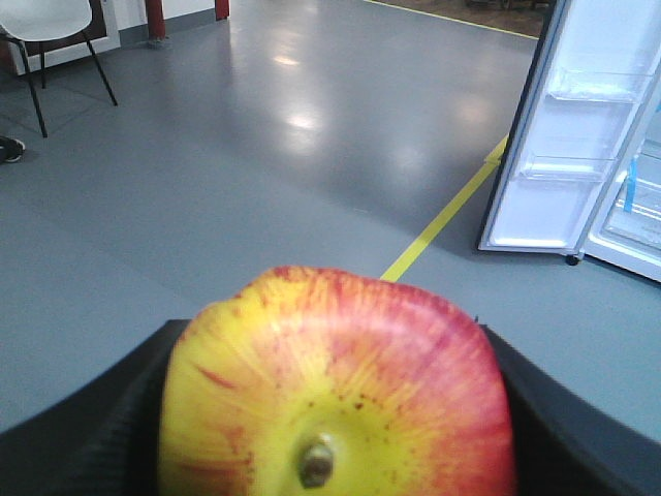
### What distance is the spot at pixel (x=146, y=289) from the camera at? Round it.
About 1.7 m.

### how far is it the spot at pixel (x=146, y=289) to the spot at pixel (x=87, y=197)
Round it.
0.6 m

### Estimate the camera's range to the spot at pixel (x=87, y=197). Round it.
2.1 m, roughly.

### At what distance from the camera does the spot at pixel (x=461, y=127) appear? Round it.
2.9 m.

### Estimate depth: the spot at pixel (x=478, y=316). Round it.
I'd estimate 1.7 m.

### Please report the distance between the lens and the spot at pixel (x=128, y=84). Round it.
The depth is 3.0 m.

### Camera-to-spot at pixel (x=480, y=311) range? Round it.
1.7 m from the camera.

